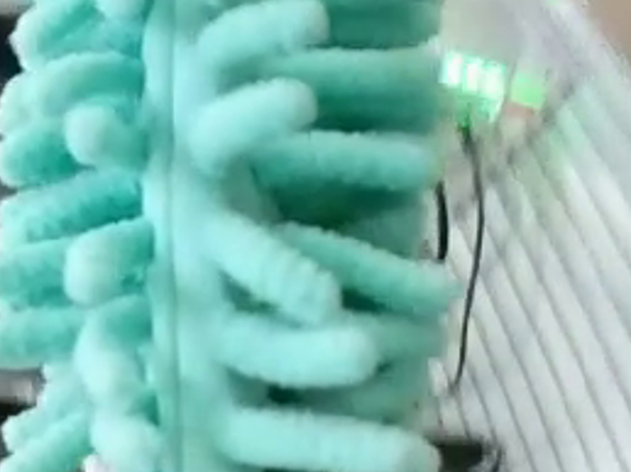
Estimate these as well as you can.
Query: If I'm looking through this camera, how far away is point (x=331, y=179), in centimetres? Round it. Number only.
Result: 11
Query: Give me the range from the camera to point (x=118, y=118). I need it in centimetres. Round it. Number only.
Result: 11
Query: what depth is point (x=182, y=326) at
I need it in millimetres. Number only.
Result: 103
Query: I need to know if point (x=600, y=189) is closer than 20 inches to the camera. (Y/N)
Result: N.
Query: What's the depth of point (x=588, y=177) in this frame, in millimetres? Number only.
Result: 784
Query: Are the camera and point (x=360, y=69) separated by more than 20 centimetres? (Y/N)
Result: N.
